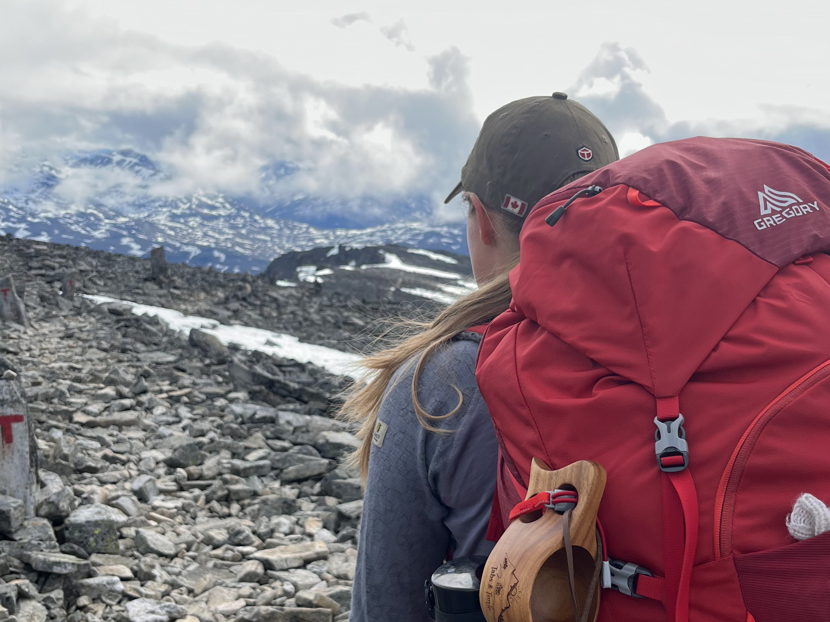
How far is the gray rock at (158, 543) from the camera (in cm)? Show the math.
Opposite edges: (134, 538), (177, 547)
Actual span ≈ 35.2 cm
Span in the image = √((177 − 134)² + (547 − 538)²) = 44 px
Focal length ≈ 770 px
Depth = focal length × actual span / span in the image = 770 × 35.2 / 44 = 616.0 cm
